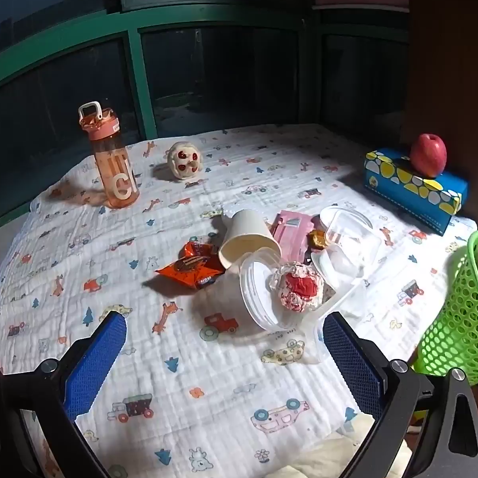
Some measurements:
Q1. In standard pixel coordinates, does the paper cup have a smaller x-coordinate than the red apple?
A1. yes

Q2. After the wrist spins the camera 180 degrees about its viewing axis, where does the red apple appear, left or right?
A2. left

Q3. If the photo is revealed on screen with an upward wipe, which of the red apple or the orange snack wrapper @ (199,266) shows up first?
A3. the orange snack wrapper

